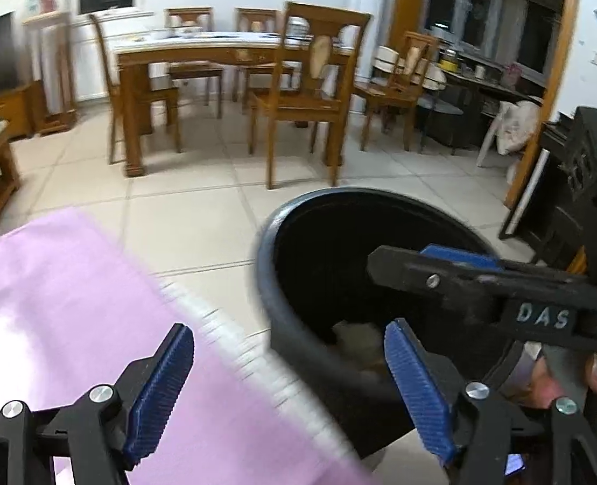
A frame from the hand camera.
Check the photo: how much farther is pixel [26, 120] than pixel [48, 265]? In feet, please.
6.1 feet

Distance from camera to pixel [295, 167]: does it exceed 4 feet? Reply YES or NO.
YES

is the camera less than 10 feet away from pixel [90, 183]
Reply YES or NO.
YES

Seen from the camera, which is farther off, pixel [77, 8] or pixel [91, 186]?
pixel [77, 8]

